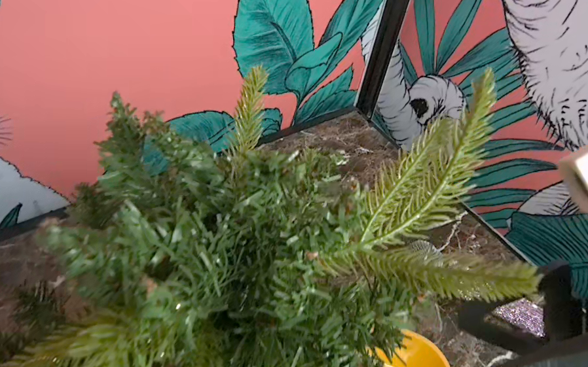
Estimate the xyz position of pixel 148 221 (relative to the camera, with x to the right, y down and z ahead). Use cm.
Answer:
(-5.5, 1.4, 17.2)

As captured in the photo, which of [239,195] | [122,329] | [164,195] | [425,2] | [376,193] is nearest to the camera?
[122,329]

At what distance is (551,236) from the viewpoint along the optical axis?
0.704 metres

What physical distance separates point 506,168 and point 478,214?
0.362 ft

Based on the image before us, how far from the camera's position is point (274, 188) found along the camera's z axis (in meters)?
0.169

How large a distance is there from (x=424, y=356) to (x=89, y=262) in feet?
1.426

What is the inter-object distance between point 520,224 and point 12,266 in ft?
2.505

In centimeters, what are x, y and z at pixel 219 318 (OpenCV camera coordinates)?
(-3.3, 5.7, 19.6)

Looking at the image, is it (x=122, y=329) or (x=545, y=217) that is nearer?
(x=122, y=329)

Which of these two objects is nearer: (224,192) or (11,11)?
(224,192)

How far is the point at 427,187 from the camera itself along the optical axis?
21.0 centimetres

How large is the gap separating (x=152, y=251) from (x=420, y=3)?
0.757 metres

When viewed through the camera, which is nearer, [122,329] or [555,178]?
[122,329]

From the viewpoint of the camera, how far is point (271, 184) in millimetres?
177

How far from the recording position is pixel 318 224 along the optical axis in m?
0.169

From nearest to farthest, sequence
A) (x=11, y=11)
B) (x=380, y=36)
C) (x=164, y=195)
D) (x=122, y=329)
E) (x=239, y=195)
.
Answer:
(x=122, y=329) → (x=239, y=195) → (x=164, y=195) → (x=11, y=11) → (x=380, y=36)

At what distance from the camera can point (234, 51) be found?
0.674 m

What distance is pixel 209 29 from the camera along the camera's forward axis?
2.061 ft

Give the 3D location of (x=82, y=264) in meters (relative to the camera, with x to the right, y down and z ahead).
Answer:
(-0.069, 0.026, 0.149)

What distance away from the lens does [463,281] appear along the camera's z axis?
0.183 meters

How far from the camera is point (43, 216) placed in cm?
62.1

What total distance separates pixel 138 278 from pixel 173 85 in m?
0.525

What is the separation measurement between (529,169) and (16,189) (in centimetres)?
74.5
